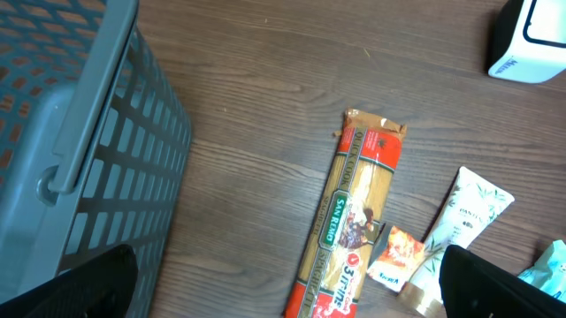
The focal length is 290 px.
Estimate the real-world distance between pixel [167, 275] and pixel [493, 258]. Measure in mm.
458 millimetres
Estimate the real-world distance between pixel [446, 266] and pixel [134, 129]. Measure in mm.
238 millimetres
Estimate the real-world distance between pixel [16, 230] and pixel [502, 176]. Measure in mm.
682 millimetres
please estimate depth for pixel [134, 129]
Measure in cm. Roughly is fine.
24 centimetres
